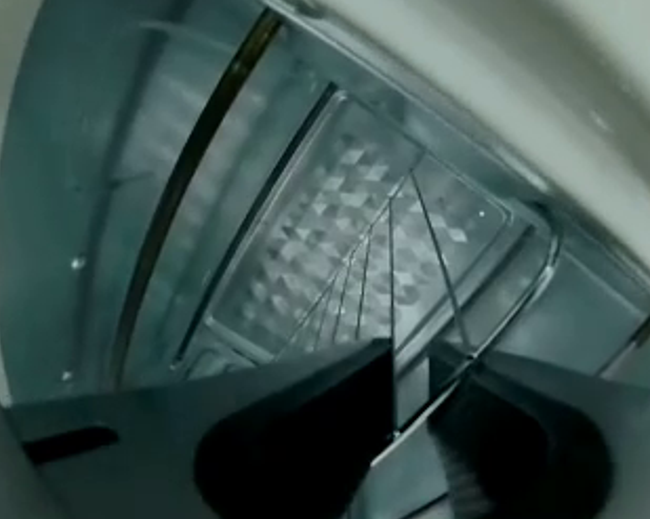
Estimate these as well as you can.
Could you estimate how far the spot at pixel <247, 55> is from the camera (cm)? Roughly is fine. The camera is 8 cm from the spot at pixel <247, 55>.
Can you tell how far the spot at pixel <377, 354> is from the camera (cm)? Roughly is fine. About 10 cm from the camera.
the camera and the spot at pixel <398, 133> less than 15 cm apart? nope
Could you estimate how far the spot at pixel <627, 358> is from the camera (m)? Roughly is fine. Estimated at 0.10 m.
